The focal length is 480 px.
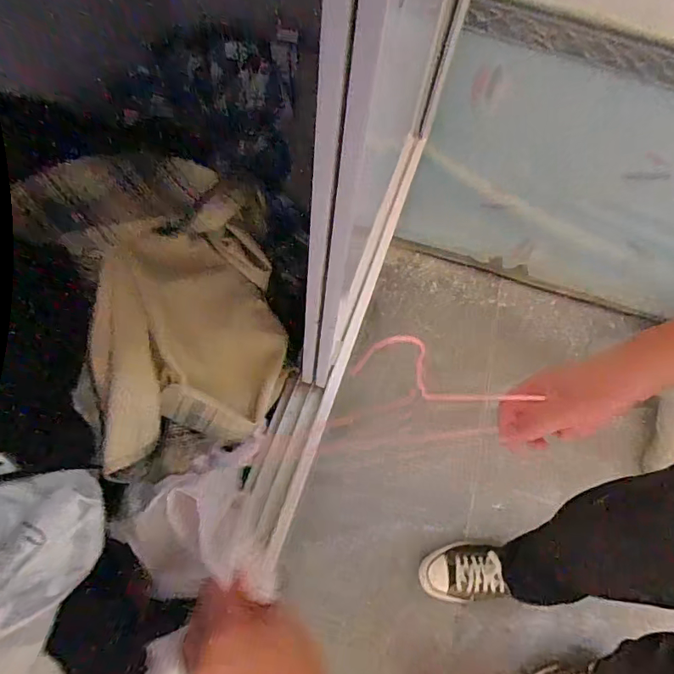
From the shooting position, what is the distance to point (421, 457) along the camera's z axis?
1149mm

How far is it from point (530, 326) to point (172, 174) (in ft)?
3.493

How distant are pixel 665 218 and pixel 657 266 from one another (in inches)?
5.94

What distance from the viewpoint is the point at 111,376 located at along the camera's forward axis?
0.606 m

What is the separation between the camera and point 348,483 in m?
1.122

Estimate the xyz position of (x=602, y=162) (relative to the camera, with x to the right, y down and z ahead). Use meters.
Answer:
(0.551, -0.363, 1.003)

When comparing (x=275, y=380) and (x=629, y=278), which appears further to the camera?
(x=629, y=278)

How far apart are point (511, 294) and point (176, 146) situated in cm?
100.9

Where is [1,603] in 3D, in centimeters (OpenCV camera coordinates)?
(-29.3, 23.2, 42.1)

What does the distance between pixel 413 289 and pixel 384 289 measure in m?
0.082

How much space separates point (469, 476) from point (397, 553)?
244 millimetres

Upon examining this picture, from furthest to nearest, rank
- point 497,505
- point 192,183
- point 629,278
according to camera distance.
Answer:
point 629,278
point 497,505
point 192,183

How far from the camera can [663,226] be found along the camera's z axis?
1.079m

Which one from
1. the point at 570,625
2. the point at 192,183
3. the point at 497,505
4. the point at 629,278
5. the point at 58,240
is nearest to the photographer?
the point at 58,240

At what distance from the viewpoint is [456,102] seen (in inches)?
38.81

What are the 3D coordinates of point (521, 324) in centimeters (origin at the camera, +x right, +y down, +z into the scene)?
(52.0, -3.5, 136.1)

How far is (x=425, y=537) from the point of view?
108.5 centimetres

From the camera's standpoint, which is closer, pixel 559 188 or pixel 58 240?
pixel 58 240

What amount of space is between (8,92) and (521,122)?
888 mm

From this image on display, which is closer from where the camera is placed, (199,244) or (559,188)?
(199,244)

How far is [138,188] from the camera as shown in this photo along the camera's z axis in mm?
625

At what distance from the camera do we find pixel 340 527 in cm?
107.1

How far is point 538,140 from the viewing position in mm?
1004
